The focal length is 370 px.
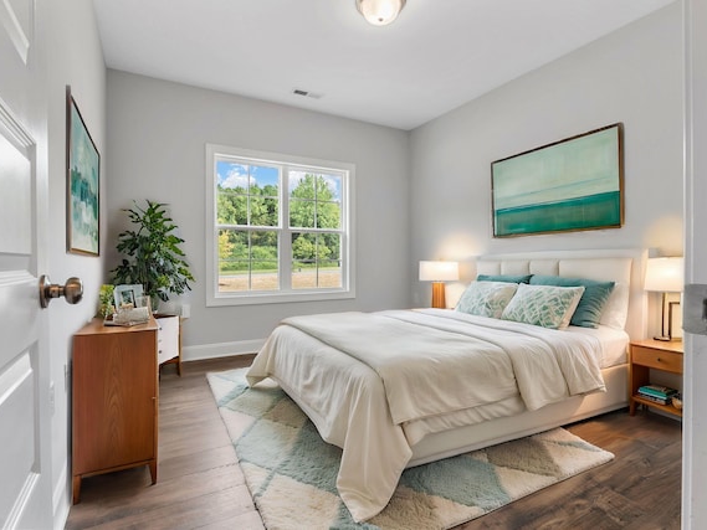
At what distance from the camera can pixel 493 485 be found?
1790 mm

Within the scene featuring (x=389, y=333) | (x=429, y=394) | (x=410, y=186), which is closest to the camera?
(x=429, y=394)

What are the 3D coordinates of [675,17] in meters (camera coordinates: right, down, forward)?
(2.24, -1.73, 2.63)

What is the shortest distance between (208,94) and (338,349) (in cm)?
331

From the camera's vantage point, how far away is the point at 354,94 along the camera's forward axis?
4.12m

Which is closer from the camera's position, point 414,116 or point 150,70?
point 150,70

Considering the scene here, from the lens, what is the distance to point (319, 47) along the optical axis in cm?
319

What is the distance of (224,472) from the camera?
6.21 feet

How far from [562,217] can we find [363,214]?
7.83 feet

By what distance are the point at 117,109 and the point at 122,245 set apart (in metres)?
1.39

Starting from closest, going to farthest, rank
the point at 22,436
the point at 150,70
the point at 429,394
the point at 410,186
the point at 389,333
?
the point at 22,436
the point at 429,394
the point at 389,333
the point at 150,70
the point at 410,186

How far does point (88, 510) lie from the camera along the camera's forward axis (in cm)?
158

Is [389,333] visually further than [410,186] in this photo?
No

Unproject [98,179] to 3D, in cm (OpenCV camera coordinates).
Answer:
(-195, -66, 274)

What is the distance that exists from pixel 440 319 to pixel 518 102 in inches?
95.6

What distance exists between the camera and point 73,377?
5.43 feet

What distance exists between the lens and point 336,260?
4.88 metres

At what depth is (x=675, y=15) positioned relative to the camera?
8.62ft

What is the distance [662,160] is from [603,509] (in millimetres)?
2430

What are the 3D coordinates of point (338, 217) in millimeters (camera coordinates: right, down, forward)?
(-205, -634, 4898)

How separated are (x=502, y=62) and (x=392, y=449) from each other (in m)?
3.51

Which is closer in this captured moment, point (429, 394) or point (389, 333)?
point (429, 394)

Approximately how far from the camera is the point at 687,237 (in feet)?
1.61
